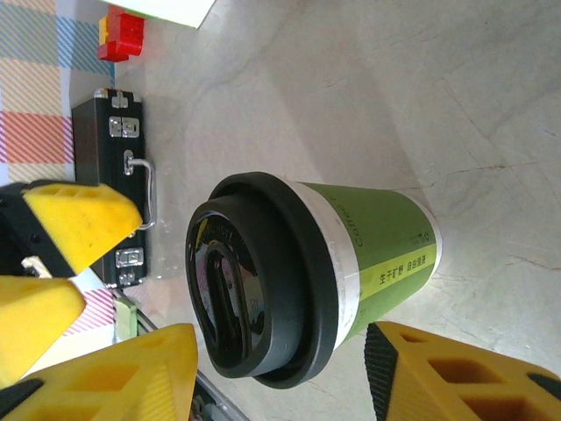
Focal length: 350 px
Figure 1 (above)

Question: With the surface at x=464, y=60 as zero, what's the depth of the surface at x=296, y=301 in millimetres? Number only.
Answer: -69

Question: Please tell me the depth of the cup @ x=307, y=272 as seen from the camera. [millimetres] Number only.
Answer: 110

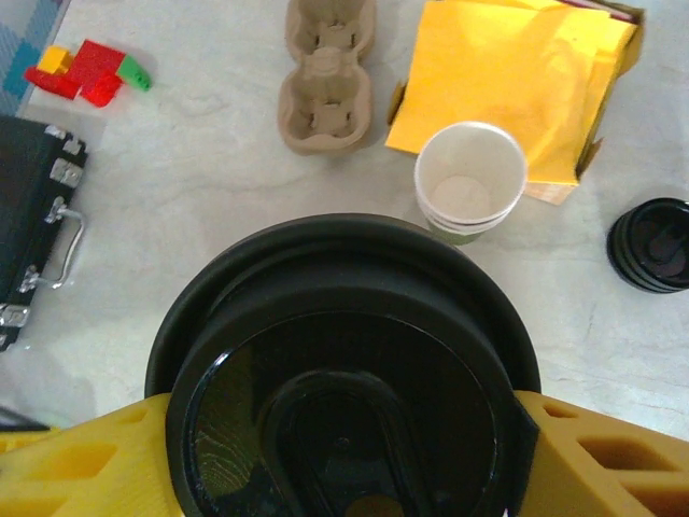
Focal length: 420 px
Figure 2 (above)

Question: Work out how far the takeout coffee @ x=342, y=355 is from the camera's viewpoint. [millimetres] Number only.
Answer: 78

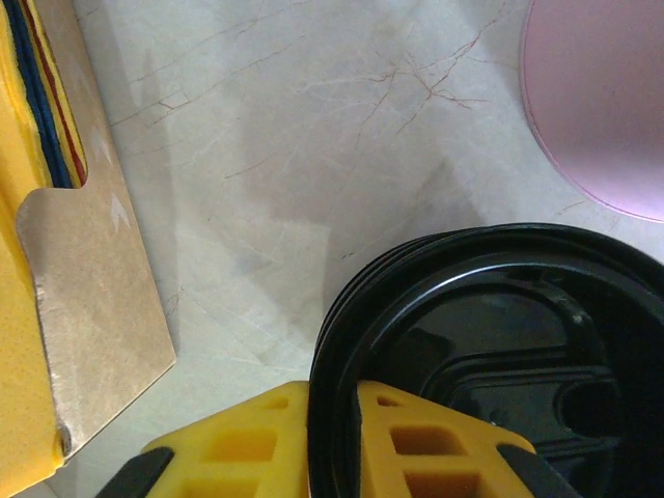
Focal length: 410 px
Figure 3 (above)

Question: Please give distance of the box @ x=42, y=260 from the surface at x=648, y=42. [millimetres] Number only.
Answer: 174

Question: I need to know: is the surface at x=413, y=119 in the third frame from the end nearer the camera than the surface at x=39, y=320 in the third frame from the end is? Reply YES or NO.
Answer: NO.

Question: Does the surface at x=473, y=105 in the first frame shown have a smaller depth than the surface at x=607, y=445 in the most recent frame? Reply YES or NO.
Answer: NO.

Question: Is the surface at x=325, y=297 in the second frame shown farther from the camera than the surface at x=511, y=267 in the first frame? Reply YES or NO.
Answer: NO.

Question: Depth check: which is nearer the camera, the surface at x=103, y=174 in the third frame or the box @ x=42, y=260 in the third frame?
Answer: box @ x=42, y=260 in the third frame

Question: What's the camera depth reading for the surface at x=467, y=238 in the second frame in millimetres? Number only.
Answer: 403

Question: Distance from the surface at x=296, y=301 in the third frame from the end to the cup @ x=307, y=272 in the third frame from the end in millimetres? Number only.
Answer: 10

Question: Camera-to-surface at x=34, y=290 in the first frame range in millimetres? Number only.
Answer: 125

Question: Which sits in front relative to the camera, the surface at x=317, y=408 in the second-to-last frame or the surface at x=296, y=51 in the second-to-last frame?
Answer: surface at x=317, y=408 in the second-to-last frame

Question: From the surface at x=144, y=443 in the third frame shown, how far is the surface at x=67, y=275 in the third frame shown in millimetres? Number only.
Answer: 91

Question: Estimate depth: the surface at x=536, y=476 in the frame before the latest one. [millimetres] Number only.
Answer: 75

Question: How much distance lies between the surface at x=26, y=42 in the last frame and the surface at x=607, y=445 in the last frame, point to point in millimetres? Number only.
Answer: 182

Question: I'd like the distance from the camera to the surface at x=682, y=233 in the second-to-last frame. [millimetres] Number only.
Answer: 410

